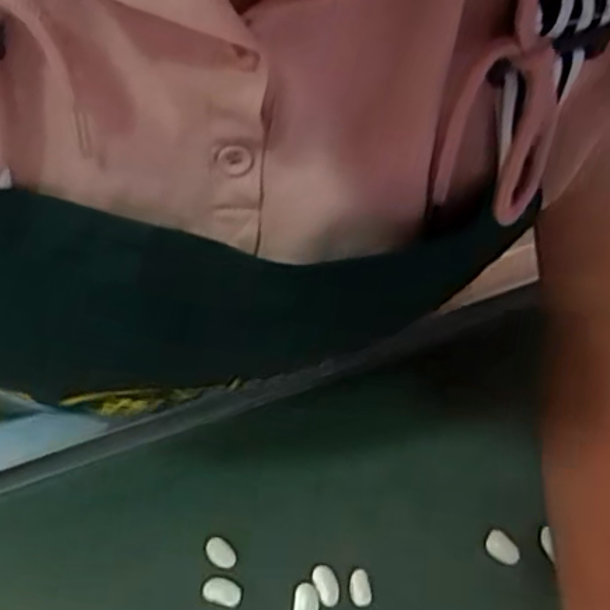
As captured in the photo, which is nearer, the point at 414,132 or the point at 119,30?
the point at 119,30

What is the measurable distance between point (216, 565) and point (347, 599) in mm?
76

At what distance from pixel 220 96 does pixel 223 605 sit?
0.315m

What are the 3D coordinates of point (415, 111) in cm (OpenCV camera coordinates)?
(3.4, -6.0, 24.1)

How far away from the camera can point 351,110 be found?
0.804 feet

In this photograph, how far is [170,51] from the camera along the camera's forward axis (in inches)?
8.67

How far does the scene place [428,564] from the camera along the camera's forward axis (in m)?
0.466

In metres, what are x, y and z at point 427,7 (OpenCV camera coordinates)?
(0.036, -0.086, 0.224)

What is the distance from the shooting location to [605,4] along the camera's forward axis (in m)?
0.235

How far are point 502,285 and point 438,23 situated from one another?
0.256m

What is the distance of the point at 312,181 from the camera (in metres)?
0.261

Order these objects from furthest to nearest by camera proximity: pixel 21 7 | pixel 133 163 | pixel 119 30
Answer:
pixel 133 163 > pixel 119 30 > pixel 21 7

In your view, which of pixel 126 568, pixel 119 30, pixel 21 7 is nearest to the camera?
pixel 21 7

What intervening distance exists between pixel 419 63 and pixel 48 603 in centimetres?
35.1

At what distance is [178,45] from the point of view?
21.9 cm

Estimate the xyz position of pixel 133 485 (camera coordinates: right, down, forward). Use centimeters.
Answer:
(-9.8, 10.3, 45.7)

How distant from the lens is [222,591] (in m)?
0.447

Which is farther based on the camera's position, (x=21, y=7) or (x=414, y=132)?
(x=414, y=132)

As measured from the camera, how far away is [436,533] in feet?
1.544

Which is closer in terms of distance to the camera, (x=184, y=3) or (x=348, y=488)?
(x=184, y=3)

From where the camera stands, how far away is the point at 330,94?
0.243 meters

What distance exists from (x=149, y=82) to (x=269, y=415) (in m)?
0.282

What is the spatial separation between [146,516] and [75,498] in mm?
42
